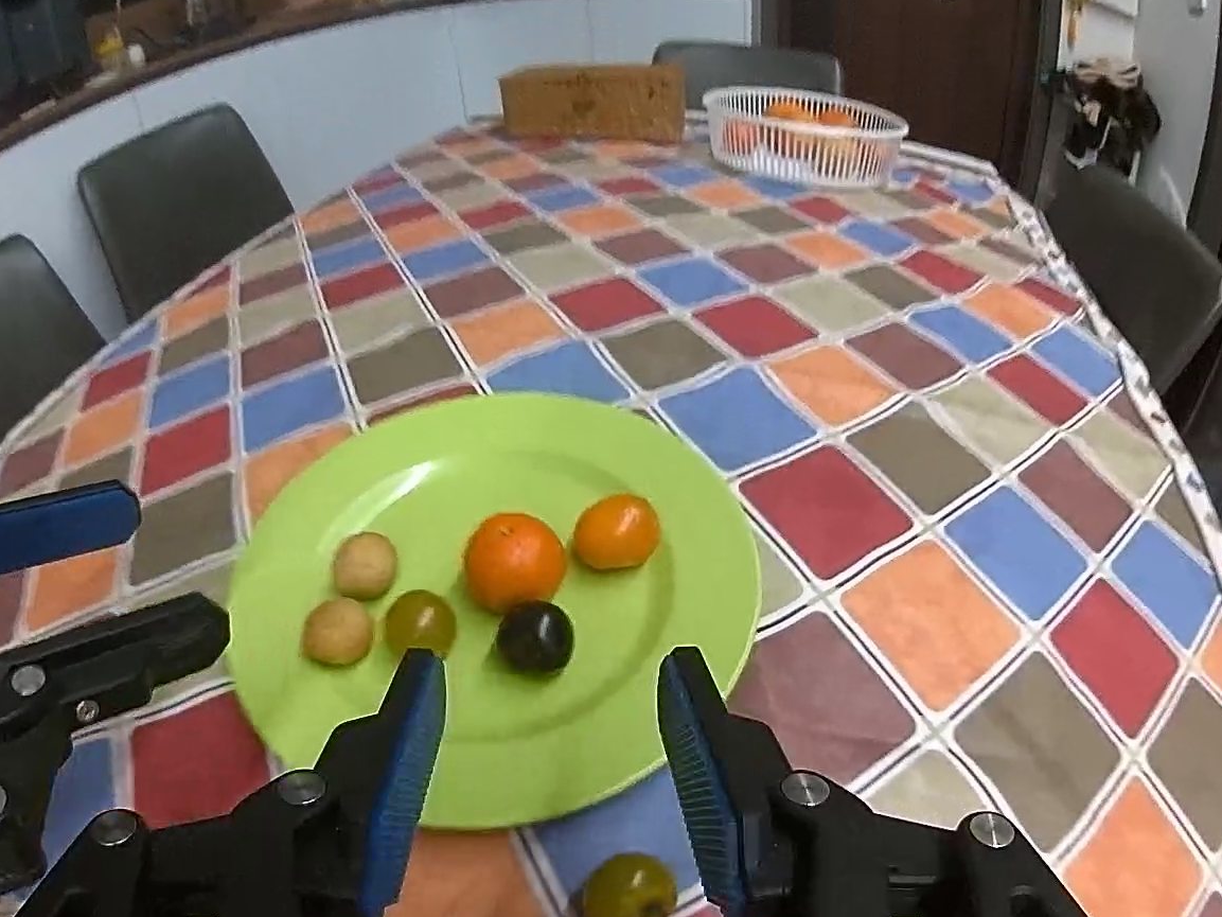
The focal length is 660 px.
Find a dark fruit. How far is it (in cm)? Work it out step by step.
Location: (538, 640)
Endpoints: (496, 638), (573, 638)
Span in pixels = 573 − 496 = 77 px
Physical span ≈ 2.7 cm
Depth = focal length × physical span / span in pixels = 660 × 2.7 / 77 = 23.1 cm
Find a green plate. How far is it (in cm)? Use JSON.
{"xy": [532, 746], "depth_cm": 20.6}
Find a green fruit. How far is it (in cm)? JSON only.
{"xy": [626, 899], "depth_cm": 15.7}
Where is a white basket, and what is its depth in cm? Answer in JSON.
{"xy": [803, 153], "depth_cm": 64.6}
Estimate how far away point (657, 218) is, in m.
0.56
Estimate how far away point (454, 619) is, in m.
0.23
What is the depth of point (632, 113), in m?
0.77
